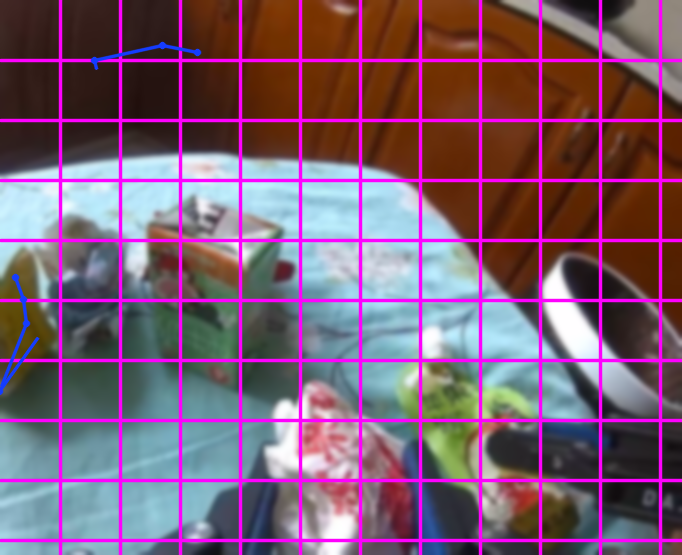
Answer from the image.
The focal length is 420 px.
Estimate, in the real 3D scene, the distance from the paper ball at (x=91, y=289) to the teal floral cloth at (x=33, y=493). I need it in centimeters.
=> 10.3
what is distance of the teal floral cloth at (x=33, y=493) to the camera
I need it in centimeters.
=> 12.6
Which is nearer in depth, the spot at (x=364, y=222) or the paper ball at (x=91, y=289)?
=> paper ball at (x=91, y=289)
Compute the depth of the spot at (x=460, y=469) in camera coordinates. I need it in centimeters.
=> 18.1
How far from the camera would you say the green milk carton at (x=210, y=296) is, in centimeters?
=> 16.6
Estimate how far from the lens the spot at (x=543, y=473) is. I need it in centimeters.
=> 15.8
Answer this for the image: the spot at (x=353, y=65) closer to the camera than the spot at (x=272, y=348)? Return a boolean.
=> false
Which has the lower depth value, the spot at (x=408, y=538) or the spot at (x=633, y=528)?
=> spot at (x=408, y=538)
